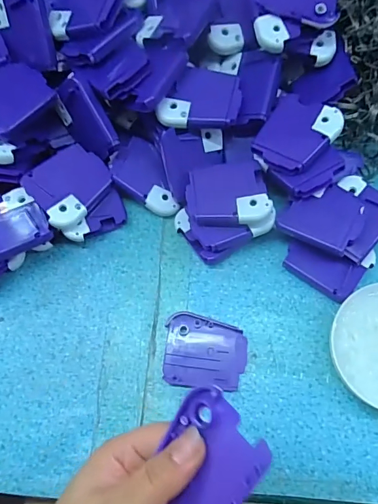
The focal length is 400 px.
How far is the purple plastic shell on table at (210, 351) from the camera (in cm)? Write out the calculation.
Endpoints: (164, 352), (247, 352)
Actual size ≈ 6.3 cm
Size in pixels = 247 - 164 = 83 px
Distance = focal length · actual size / size in pixels = 400 · 6.3 / 83 = 30.4 cm
